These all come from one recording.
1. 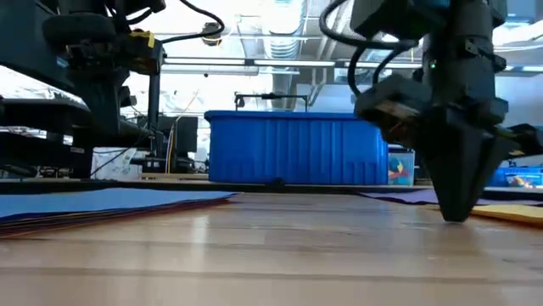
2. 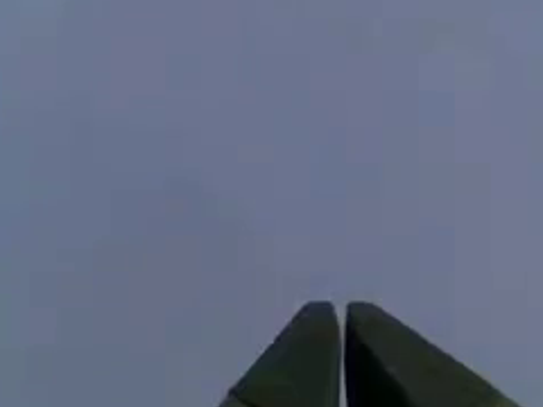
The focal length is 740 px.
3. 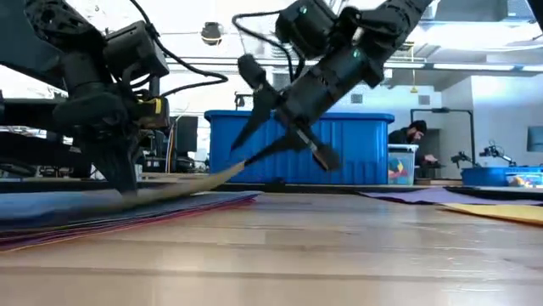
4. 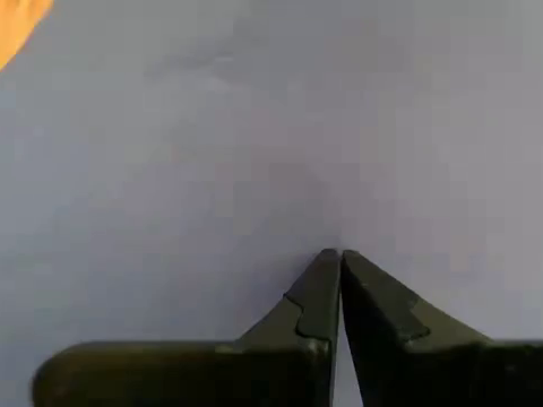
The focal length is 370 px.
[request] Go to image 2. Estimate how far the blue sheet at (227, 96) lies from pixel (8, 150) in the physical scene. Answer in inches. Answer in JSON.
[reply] {"answer_in": 2.2}
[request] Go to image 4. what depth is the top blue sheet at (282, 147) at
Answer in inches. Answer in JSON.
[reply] {"answer_in": 4.0}
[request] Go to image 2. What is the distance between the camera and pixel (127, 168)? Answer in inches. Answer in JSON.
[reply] {"answer_in": 7.4}
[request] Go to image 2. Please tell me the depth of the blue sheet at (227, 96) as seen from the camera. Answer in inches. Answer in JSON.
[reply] {"answer_in": 7.5}
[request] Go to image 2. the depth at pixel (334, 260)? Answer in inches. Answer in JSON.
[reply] {"answer_in": 7.8}
